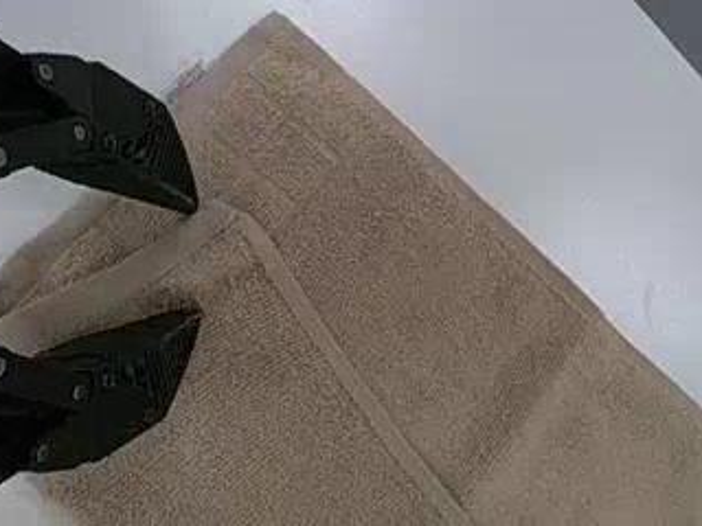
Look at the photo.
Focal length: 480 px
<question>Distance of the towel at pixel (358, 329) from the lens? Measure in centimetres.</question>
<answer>~22.1 centimetres</answer>
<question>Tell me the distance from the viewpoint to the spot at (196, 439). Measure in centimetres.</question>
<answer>~20.1 centimetres</answer>
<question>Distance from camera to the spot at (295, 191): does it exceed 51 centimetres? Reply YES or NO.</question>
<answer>NO</answer>
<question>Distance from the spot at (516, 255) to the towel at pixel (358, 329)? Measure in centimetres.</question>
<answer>~9.0 centimetres</answer>
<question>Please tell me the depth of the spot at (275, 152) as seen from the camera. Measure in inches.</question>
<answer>~8.5 inches</answer>
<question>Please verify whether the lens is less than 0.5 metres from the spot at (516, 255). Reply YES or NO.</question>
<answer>YES</answer>
